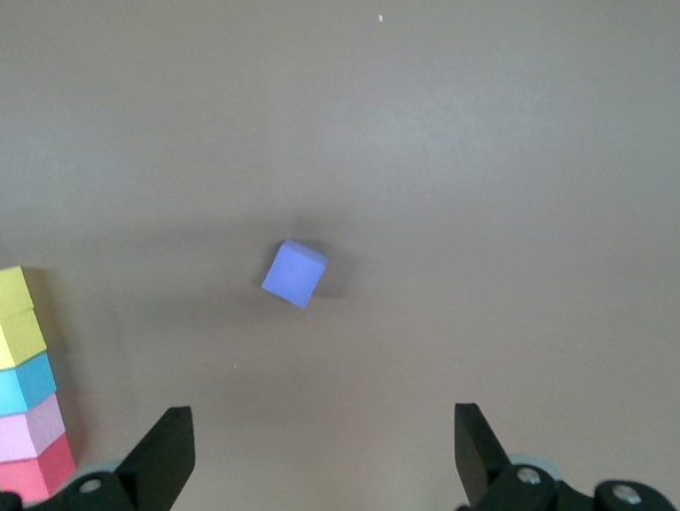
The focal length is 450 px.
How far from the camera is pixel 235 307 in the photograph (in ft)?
2.014

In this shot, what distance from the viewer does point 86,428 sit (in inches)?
25.74

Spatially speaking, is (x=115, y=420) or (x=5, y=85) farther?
(x=115, y=420)

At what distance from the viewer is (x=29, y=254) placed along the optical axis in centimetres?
60.8

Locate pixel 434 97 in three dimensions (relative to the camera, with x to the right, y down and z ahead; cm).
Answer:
(11.9, -20.1, 55.6)

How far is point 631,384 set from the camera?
0.619 m

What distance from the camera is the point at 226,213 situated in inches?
23.24

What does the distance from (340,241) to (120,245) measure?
11.59 inches

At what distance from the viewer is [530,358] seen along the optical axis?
0.616 meters

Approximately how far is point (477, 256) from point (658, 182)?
256 millimetres

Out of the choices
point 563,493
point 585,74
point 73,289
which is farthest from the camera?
point 73,289

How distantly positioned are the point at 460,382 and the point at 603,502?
559 mm

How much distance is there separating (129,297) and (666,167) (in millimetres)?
741

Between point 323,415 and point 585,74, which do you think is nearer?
point 585,74

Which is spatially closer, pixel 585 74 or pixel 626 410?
pixel 585 74

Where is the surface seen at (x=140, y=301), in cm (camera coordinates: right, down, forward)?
(-27.4, 6.3, 61.6)

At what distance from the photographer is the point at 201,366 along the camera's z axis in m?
0.631

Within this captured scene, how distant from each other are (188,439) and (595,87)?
24.12 inches

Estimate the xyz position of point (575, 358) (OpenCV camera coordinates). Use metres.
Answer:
(0.332, 0.146, 0.614)

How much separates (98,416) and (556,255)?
0.686m

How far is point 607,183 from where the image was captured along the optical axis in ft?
1.866

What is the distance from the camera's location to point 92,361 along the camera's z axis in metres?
0.634

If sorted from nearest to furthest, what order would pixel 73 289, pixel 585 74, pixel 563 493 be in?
pixel 563 493, pixel 585 74, pixel 73 289
